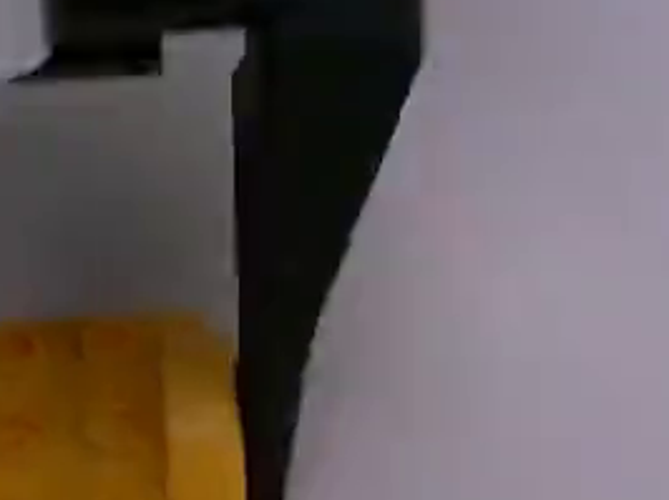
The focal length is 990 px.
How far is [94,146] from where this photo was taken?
0.697 feet

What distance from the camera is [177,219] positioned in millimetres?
204

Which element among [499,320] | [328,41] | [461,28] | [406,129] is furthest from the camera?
[461,28]

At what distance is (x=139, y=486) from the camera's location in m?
0.141

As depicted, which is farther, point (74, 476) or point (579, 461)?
point (579, 461)

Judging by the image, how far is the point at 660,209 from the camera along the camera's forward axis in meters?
0.220

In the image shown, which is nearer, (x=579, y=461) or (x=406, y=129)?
(x=579, y=461)

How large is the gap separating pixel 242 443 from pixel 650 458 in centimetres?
8.2

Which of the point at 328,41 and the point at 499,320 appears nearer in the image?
the point at 328,41

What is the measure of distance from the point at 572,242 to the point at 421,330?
3.9cm

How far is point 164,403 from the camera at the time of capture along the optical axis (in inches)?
5.60

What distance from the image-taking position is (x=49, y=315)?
18.7 cm

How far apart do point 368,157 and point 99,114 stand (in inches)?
4.15

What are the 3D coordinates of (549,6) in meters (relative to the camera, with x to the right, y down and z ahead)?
(0.050, -0.057, 0.253)

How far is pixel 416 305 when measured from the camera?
0.651 feet

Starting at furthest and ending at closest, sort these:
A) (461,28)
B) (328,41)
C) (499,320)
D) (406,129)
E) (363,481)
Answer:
(461,28)
(406,129)
(499,320)
(363,481)
(328,41)

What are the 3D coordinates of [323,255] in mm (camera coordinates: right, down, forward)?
(-2, 1, 137)

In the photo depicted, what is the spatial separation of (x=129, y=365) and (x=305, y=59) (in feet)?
0.183

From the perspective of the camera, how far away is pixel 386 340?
19.3 cm

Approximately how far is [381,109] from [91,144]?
0.337ft

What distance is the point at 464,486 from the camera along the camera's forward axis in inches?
6.98

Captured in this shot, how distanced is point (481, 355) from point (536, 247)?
0.096 feet

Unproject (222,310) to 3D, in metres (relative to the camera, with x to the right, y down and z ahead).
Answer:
(-0.022, 0.012, 0.192)
